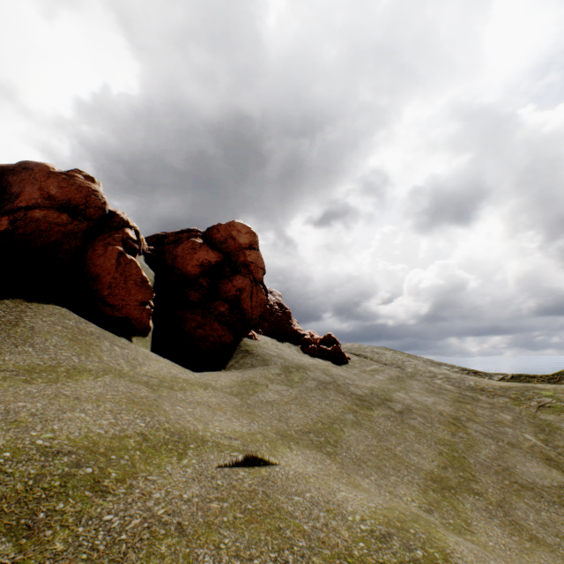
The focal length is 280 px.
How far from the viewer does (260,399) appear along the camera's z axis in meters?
9.48

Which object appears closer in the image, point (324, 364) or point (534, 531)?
point (534, 531)

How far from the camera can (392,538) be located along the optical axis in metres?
3.98

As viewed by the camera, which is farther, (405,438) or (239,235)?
(239,235)

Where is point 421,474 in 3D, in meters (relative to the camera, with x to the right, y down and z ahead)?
(3.86, 5.33, 7.80)

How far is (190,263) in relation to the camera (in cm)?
1800

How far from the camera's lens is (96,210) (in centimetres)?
1052

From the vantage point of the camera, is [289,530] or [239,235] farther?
[239,235]

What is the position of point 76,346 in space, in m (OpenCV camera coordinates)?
(-5.26, 1.66, 7.21)

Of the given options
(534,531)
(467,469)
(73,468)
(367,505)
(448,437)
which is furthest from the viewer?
(448,437)

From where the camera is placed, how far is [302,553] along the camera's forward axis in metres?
3.31

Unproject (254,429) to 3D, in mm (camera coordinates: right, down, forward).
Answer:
(-678, 3605, 6887)

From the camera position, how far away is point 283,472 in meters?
5.20

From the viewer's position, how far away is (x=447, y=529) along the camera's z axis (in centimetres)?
549

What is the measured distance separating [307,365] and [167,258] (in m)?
11.2

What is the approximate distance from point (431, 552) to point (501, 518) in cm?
486

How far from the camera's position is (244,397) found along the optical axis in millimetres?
9352

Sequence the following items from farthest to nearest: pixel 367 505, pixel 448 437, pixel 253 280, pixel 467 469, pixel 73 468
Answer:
pixel 253 280
pixel 448 437
pixel 467 469
pixel 367 505
pixel 73 468

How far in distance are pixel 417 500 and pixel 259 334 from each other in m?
12.9

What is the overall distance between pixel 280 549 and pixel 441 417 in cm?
1182

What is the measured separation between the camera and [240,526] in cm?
340

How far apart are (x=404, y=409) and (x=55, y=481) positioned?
490 inches

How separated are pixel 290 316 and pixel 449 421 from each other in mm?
12025
